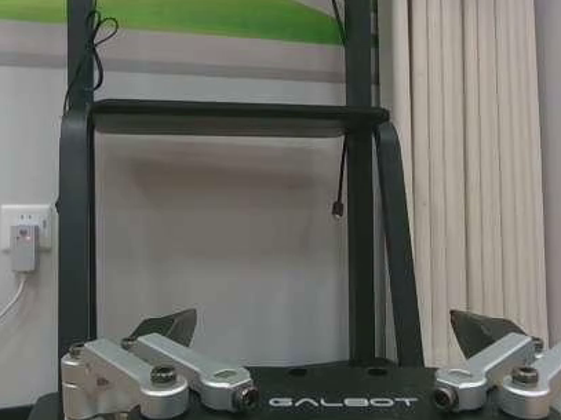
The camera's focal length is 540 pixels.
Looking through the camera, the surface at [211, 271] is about 1.123 meters away.
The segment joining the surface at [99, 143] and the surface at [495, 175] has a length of 0.824 meters.
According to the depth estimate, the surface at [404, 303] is 0.900 meters from the camera.
